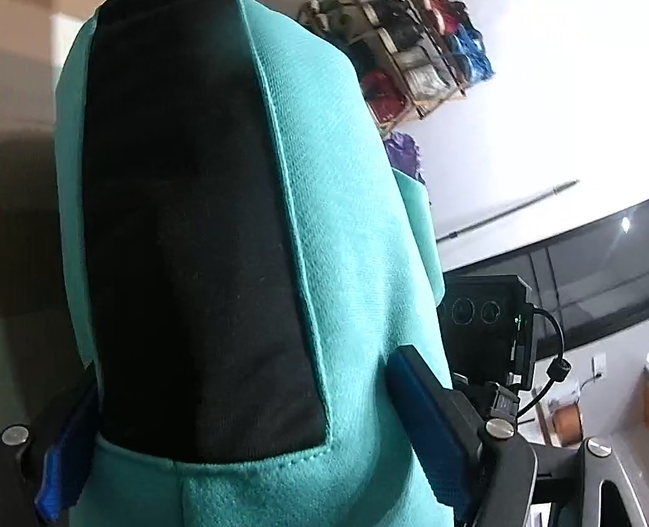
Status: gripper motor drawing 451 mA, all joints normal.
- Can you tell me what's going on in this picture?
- A large teal and black fabric item fills the view close to the gripper's jaws, with a white wall, a rack of shoes and a black device with a cable in the background.
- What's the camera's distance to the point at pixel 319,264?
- 10.1 cm
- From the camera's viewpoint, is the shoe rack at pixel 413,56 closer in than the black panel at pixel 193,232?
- No
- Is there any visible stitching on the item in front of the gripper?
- Yes, a line of stitching runs along the border where the two colours meet.
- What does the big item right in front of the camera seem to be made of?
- Soft woven or knit fabric
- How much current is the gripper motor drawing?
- The gripper motor is drawing 451 mA.
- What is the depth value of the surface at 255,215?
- 9.4 cm
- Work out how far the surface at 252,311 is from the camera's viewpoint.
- 8.9 cm
